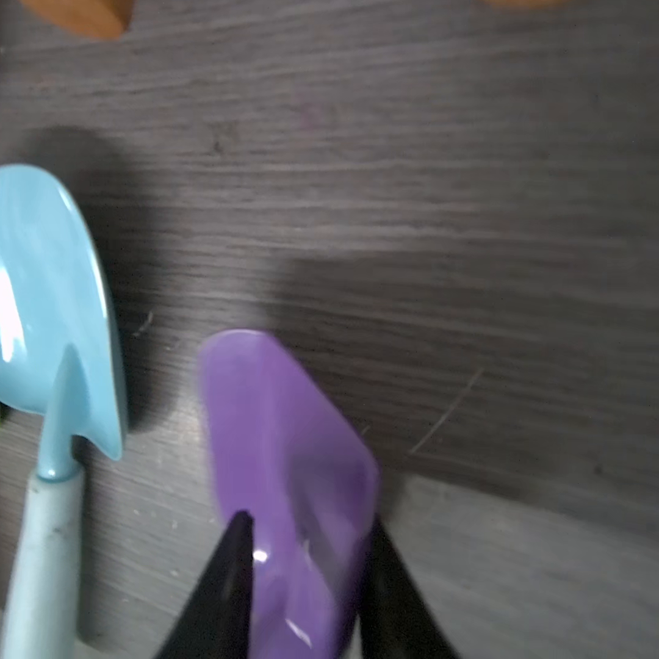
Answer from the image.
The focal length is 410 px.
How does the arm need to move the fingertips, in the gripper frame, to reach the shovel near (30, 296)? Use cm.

Shift 9.2 centimeters to the left, 2.8 centimeters up and 5.6 centimeters forward.

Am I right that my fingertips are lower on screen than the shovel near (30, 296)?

Yes.

